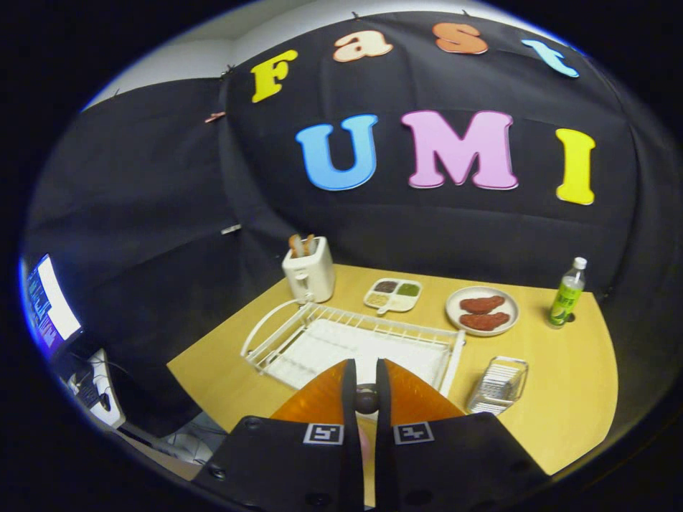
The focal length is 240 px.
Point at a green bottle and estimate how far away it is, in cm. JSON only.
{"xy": [567, 292], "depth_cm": 38.6}
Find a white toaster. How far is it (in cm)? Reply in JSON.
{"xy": [309, 274], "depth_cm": 65.4}
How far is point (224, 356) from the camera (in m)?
0.501
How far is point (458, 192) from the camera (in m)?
0.687
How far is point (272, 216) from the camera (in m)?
1.023
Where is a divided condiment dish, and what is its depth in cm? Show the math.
Position in the image: (393, 294)
Endpoints: (364, 296), (418, 296)
Size in the image = 418 − 364 = 54 px
Actual size ≈ 16.3 cm
Depth = focal length × actual size ÷ size in the image = 240 × 16.3 ÷ 54 = 72.4 cm
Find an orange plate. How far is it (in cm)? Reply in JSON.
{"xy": [313, 403], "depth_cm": 8.6}
